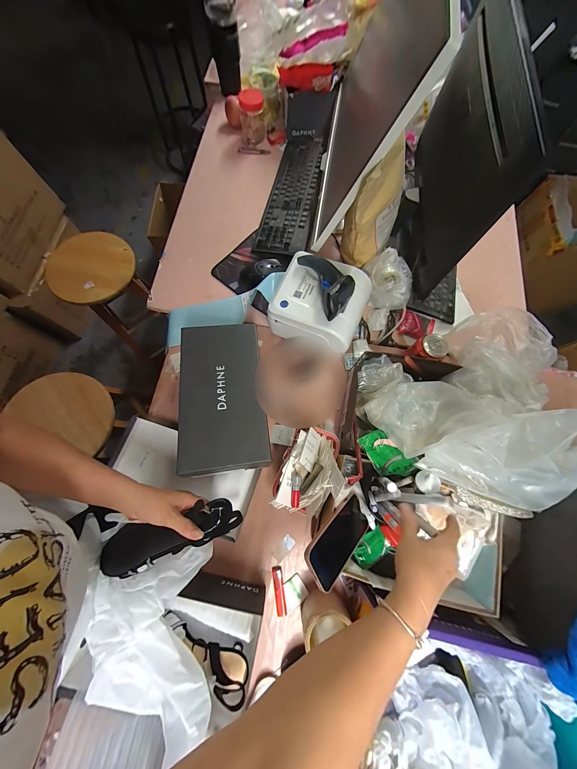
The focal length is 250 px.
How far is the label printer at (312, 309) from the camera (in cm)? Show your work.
Edges: (277, 288), (362, 317)
Physical span ≈ 20.5 cm
Span in the image = √((362 - 277)² + (317 - 288)²) = 90 px
Depth = focal length × physical span / span in the image = 250 × 20.5 / 90 = 56.9 cm
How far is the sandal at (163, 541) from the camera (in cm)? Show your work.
Edges: (100, 570), (239, 511)
Physical span ≈ 24.6 cm
Span in the image = √((239 - 100)² + (570 - 511)²) = 151 px
Depth = focal length × physical span / span in the image = 250 × 24.6 / 151 = 40.7 cm
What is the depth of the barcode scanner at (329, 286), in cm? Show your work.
Edges: (299, 256), (333, 320)
Physical span ≈ 14.7 cm
Span in the image = √((333 - 299)² + (320 - 256)²) = 72 px
Depth = focal length × physical span / span in the image = 250 × 14.7 / 72 = 51.0 cm
